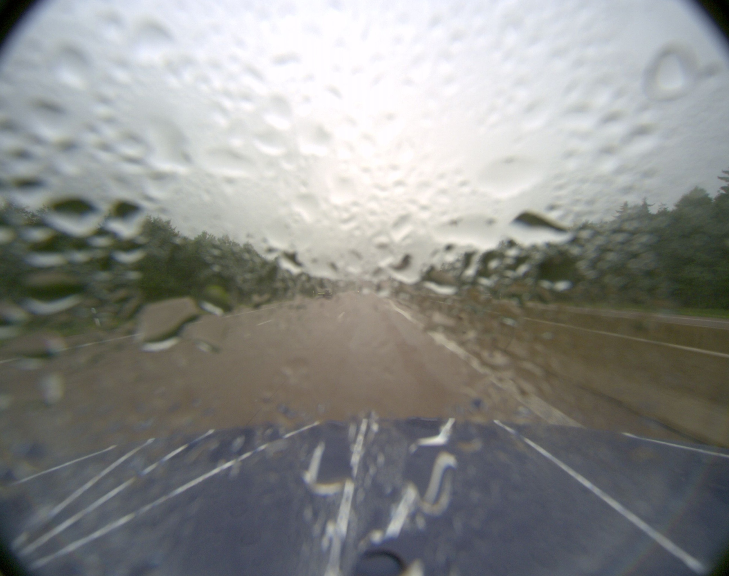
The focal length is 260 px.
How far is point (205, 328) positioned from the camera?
11897 mm

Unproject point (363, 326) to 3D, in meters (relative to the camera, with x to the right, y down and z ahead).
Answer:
(-0.12, 1.51, 10.86)

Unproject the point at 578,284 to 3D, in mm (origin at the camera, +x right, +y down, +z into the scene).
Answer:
(43479, -1216, 52235)

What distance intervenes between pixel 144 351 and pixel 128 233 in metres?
41.0

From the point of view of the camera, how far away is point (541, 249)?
72.6 m

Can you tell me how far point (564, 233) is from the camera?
64207 millimetres

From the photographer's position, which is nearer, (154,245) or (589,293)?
(154,245)

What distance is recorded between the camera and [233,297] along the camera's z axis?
47888 millimetres

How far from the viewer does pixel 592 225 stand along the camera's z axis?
174 feet

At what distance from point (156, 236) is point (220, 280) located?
426 inches

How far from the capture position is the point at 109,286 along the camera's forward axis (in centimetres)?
2466

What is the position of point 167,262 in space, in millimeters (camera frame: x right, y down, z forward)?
(-31998, -4577, 41308)

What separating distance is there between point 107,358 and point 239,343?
3.23 metres

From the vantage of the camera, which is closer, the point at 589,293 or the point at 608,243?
the point at 608,243

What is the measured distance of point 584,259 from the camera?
4951 cm

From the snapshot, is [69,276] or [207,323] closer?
[207,323]

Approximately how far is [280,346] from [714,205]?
5612 cm

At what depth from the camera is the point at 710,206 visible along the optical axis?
111ft

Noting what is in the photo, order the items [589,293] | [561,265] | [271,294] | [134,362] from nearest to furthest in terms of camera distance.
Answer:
[134,362] → [589,293] → [561,265] → [271,294]

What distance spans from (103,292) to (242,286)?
76.3 feet

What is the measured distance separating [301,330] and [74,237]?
131ft

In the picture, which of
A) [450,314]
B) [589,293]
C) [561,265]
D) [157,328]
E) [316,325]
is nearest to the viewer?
[450,314]

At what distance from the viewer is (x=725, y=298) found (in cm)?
3026
